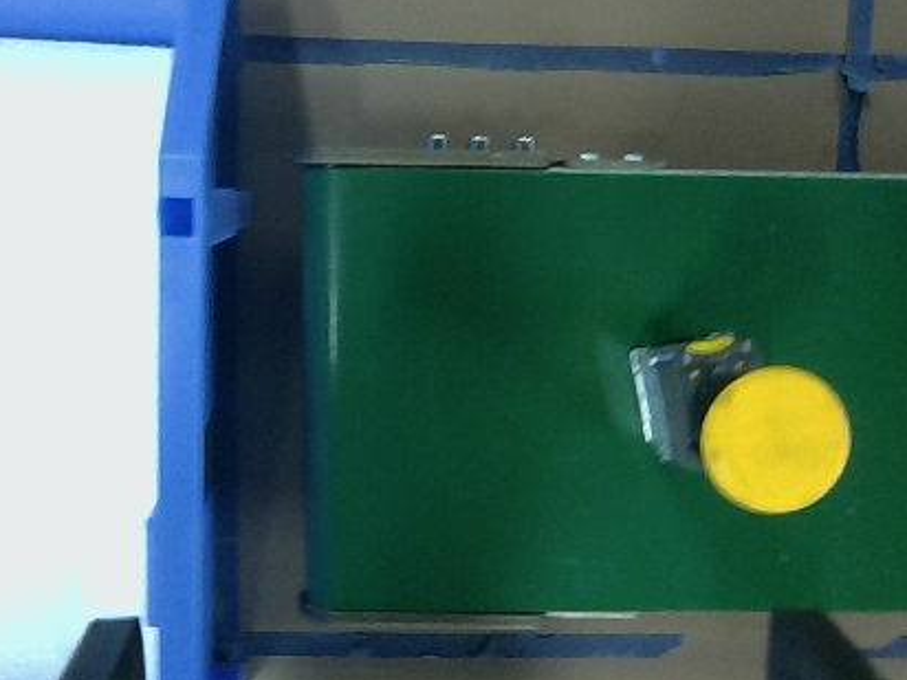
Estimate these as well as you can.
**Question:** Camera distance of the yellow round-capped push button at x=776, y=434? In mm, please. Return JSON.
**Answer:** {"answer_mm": 277}

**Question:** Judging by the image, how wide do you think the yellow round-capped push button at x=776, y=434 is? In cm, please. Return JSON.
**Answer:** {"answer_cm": 4}

